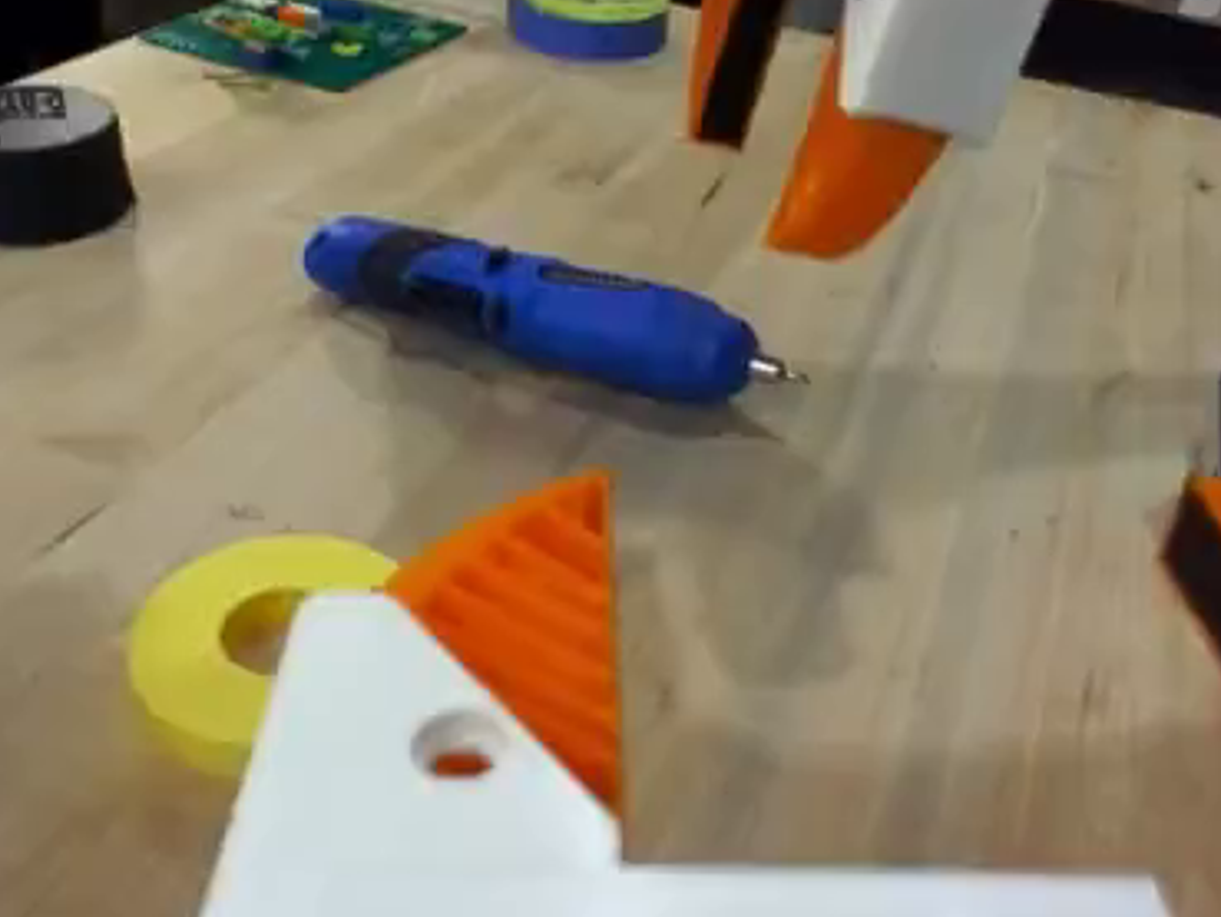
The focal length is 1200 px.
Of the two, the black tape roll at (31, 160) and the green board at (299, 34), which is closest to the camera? The black tape roll
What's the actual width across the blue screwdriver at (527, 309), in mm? Approx. 46 millimetres
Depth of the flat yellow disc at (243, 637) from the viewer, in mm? Approx. 374 millimetres
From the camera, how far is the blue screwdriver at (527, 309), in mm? Approx. 500 millimetres
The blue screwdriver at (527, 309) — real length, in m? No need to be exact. Approx. 0.22 metres
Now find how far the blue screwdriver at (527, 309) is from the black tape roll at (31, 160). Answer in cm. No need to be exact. Approx. 25 centimetres
